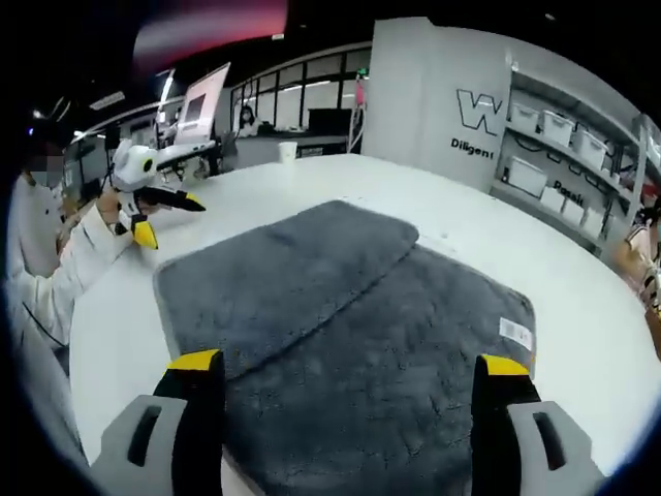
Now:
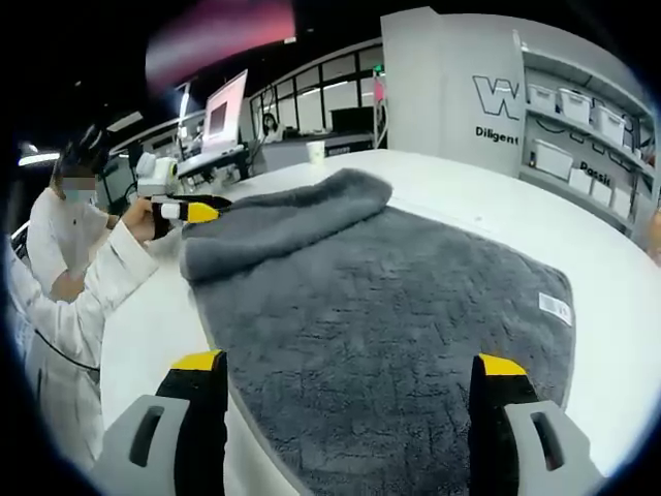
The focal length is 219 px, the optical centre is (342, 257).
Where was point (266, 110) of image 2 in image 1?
[246, 102]
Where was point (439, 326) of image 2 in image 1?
[396, 351]
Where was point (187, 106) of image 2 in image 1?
[169, 91]
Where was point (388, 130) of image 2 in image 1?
[364, 134]
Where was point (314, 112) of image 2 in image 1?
[292, 109]
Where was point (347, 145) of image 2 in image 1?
[320, 145]
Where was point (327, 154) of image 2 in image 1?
[299, 154]
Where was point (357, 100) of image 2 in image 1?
[337, 101]
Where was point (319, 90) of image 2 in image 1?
[301, 87]
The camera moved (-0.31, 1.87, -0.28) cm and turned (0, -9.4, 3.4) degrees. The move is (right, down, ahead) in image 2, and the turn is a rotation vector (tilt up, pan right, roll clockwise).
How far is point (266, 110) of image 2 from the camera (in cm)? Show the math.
Same point in image 1: (246, 102)
Lens distortion: too large to triangulate
Estimated depth ≈ 513.6 cm
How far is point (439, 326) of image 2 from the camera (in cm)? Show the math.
Same point in image 1: (396, 351)
Lens distortion: too large to triangulate
Estimated depth ≈ 16.5 cm
